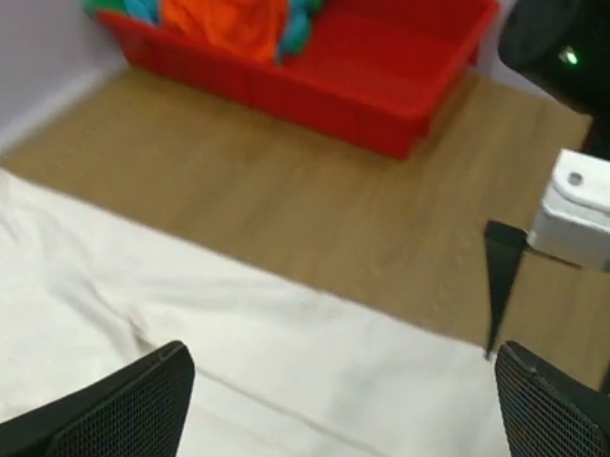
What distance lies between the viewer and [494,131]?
715 mm

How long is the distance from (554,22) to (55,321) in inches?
17.93

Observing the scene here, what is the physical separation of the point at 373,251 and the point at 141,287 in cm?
22.5

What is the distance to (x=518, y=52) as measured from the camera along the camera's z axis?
0.299 metres

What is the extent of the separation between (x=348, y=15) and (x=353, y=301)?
0.519 m

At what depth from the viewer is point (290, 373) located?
0.492 metres

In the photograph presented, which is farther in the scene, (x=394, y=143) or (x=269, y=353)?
(x=394, y=143)

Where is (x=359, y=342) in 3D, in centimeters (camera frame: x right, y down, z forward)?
(4.9, 10.1, 51.0)

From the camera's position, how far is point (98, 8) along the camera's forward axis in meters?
0.756

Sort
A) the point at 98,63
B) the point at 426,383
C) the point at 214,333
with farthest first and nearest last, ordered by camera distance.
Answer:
the point at 98,63, the point at 214,333, the point at 426,383

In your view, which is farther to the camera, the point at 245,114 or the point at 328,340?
the point at 245,114

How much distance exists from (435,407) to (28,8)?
2.032ft

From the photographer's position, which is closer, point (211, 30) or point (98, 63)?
point (211, 30)

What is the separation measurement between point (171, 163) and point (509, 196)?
38.3 cm

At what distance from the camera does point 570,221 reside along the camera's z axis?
234 millimetres

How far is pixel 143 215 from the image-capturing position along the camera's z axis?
629 mm

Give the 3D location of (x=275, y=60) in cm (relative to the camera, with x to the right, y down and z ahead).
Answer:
(-3.7, -22.1, 79.9)

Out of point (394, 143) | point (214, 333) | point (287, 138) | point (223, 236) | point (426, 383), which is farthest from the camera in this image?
point (287, 138)

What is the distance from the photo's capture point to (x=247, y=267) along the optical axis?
568 mm

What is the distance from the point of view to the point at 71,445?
0.092 meters

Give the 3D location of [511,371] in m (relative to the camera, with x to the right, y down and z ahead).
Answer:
(0.049, 0.034, 0.132)

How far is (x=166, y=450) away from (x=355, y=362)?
0.378 m

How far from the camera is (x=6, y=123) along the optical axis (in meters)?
0.731
